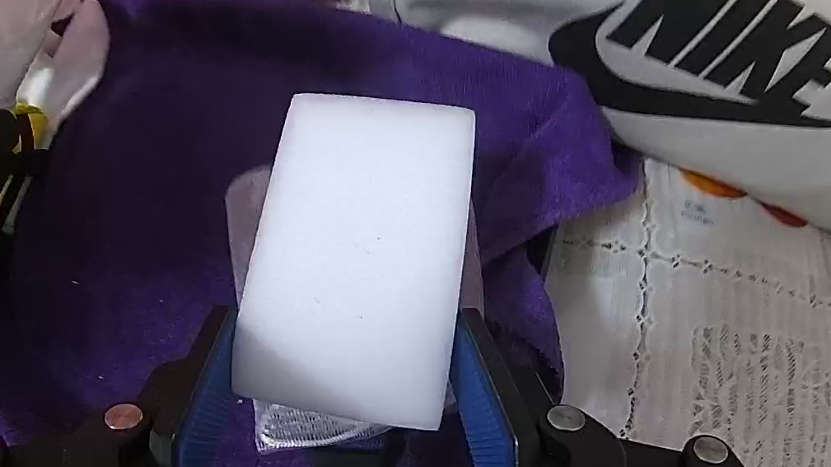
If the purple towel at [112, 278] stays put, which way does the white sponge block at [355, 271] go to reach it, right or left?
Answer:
left
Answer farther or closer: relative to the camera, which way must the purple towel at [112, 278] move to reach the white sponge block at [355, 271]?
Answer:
closer
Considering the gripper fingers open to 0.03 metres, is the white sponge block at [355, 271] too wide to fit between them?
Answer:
Yes
